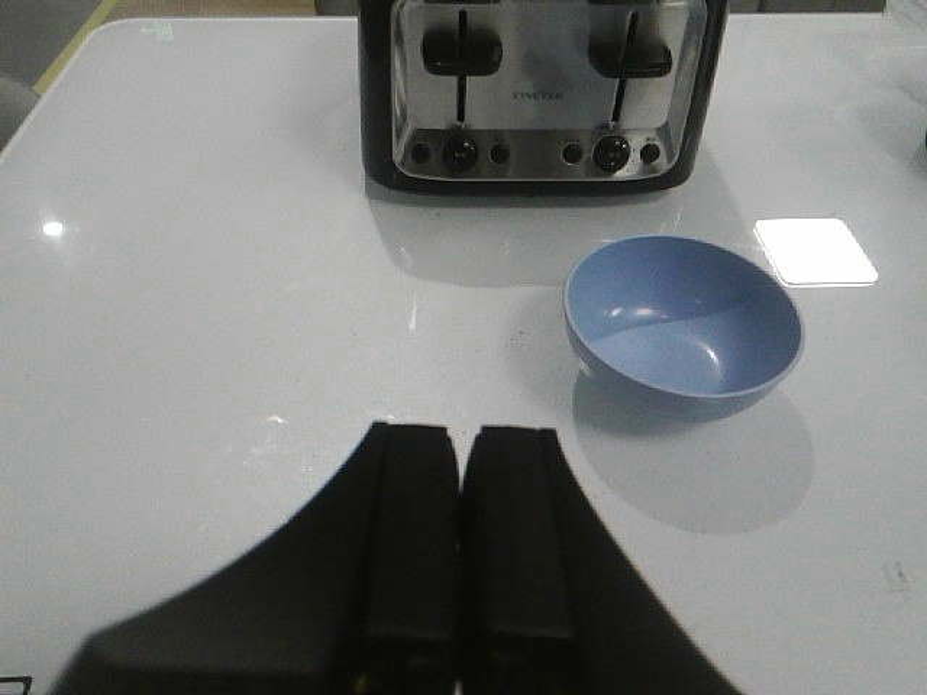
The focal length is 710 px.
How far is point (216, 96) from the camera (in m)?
0.696
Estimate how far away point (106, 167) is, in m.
0.605
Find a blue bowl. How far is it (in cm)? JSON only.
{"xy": [681, 326], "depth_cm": 46.6}
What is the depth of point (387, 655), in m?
0.072
